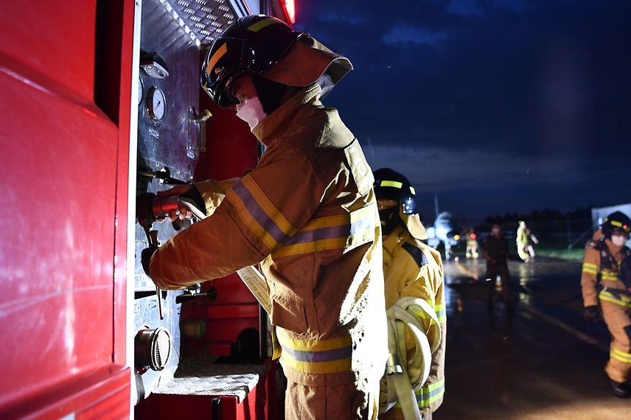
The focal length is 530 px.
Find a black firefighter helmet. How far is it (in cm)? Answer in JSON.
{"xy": [265, 54], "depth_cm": 163.4}
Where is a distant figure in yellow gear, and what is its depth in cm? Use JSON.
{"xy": [616, 298], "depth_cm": 467.8}
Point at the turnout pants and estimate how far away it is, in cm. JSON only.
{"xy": [620, 341], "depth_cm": 468.7}
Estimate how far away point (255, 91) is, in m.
1.675
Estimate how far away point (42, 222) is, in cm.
99.2
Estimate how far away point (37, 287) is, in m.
0.975
